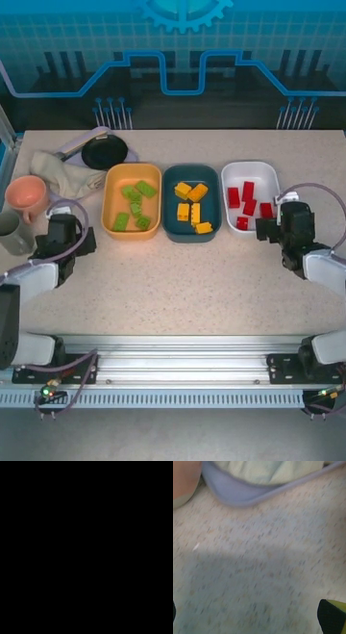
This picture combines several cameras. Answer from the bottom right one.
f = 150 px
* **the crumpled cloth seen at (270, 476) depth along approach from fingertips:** 0.122 m
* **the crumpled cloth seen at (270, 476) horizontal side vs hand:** right
